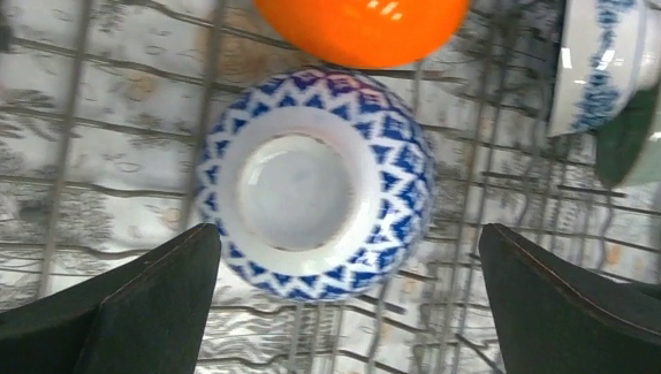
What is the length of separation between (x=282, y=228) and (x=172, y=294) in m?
0.08

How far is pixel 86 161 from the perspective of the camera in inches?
9.19

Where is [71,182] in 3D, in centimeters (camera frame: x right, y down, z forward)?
(-11.8, -0.2, 23.2)

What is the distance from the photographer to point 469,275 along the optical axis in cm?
35.7

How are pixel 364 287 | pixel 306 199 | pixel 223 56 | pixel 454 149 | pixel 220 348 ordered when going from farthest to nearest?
pixel 454 149, pixel 220 348, pixel 223 56, pixel 364 287, pixel 306 199

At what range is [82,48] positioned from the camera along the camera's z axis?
0.23m

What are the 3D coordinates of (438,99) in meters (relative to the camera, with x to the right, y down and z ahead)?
(0.072, -0.058, 0.323)

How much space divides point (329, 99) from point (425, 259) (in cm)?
17.0

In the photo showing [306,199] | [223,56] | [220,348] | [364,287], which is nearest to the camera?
[306,199]

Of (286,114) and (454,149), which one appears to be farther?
(454,149)

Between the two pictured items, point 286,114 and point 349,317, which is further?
point 349,317

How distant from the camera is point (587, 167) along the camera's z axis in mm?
407

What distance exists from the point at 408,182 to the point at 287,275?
2.50 inches

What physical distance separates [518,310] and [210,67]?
0.639 ft

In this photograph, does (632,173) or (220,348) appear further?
(632,173)

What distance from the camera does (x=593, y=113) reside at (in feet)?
0.92

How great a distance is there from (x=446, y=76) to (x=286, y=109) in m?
0.16

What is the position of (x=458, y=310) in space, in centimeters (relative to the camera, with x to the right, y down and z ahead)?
(9.3, 8.9, 35.7)

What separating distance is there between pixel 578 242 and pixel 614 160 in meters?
0.11

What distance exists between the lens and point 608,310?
3.12 inches

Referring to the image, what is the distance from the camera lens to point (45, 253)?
0.758 feet

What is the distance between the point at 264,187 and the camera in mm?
195

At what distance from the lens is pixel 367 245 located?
202 mm
